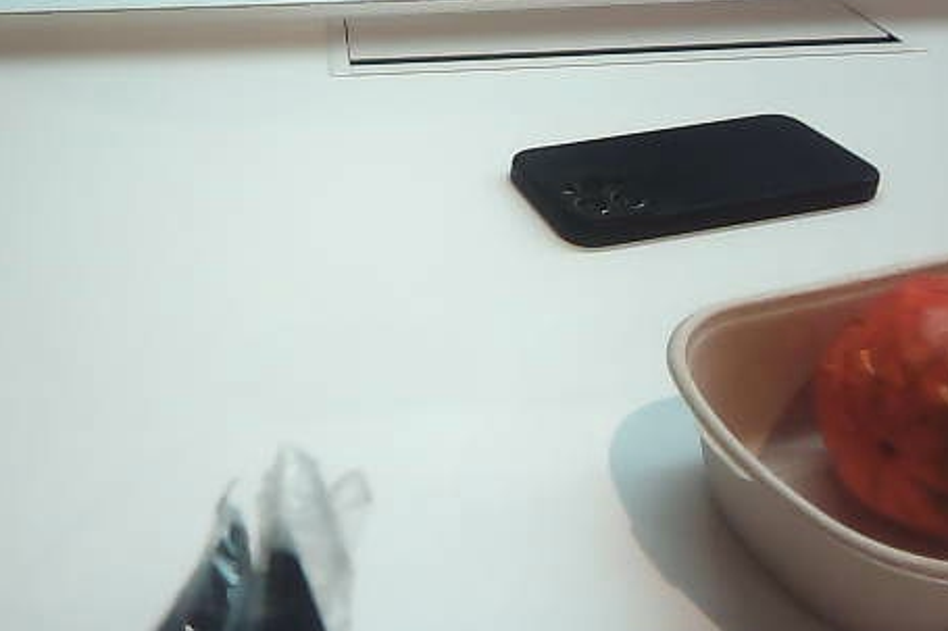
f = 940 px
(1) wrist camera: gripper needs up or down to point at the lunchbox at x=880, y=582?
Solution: Direction: down.
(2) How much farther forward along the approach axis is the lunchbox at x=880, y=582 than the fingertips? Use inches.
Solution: 3 in forward.
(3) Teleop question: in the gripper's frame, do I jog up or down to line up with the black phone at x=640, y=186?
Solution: You'd move down.
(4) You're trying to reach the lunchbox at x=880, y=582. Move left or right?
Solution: I'm going with right.
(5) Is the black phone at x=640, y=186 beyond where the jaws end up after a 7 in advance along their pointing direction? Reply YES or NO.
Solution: YES
